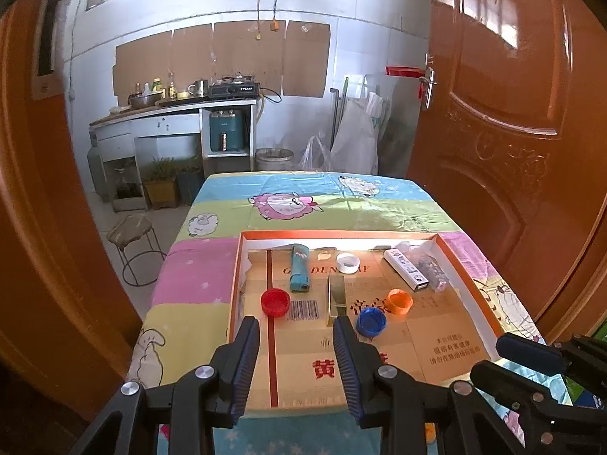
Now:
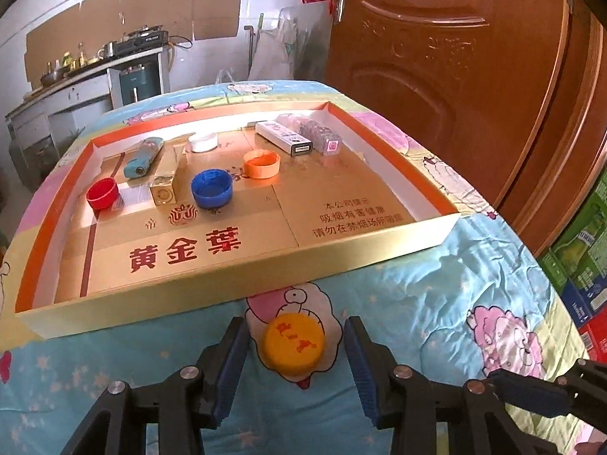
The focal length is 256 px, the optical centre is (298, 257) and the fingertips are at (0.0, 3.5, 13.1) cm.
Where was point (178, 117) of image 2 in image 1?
[325, 233]
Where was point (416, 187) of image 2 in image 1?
[489, 324]
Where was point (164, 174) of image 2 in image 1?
[327, 296]
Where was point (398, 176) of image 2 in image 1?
[480, 313]
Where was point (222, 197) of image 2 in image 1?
[379, 333]
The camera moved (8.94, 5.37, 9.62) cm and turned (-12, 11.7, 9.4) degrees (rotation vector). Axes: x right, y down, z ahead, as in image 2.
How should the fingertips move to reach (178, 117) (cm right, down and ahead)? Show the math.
Match in image 1: (325, 233)
Lens distortion: too large to triangulate
Depth by eye ≈ 23.3 cm
Right of the camera ≈ -13.5 cm
Down from the camera ≈ -15.8 cm
Offset = (right, down, depth) - fingertips = (-13.5, -15.8, 23.3) - (0.0, 3.5, 13.1) = (-13.5, -19.3, 10.2) cm
Between the fingers? no
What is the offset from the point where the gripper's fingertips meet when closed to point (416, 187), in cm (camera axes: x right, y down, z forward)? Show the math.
Match in image 1: (489, 324)
Lens distortion: too large to triangulate
Depth by eye ≈ 19.1 cm
Right of the camera ≈ 9.8 cm
Down from the camera ≈ -5.8 cm
Offset = (right, down, depth) - fingertips = (9.8, -5.8, 19.1) - (0.0, 3.5, 13.1) = (9.8, -9.3, 6.0) cm
Between the fingers? no
